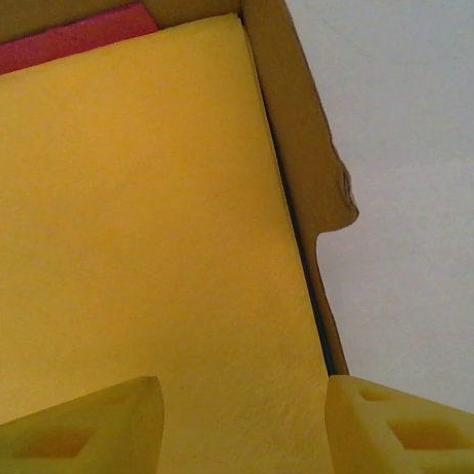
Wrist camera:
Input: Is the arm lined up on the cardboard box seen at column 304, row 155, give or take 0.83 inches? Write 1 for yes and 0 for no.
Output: 0
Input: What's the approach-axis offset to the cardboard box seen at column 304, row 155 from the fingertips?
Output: About 0.9 inches
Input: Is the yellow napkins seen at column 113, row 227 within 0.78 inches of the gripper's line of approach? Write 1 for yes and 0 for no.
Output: 0
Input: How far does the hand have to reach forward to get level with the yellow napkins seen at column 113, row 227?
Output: About 1.3 inches
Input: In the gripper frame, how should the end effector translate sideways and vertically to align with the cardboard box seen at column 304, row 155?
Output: Right 0.5 inches, up 2.0 inches
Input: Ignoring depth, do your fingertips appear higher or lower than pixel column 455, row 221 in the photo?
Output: Lower
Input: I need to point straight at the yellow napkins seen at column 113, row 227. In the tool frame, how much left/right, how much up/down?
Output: Left 1.4 inches, up 1.1 inches
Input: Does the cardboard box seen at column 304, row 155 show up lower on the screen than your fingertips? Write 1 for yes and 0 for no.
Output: 0
